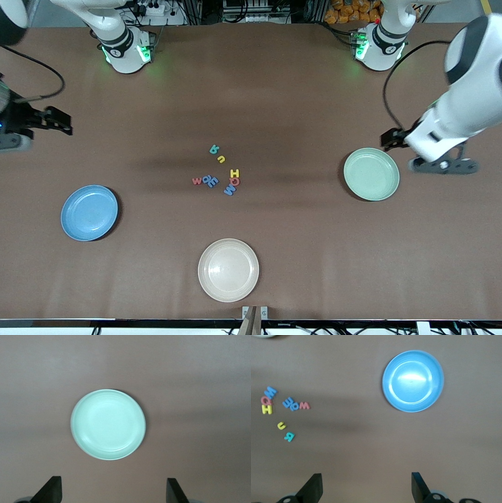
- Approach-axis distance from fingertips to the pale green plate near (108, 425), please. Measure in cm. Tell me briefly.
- Roughly 34.5 cm.
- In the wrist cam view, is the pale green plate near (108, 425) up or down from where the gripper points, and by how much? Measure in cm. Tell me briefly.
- Target offset 1.6 cm up.
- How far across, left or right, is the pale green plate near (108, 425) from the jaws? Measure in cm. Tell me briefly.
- About 3.9 cm left, I think.
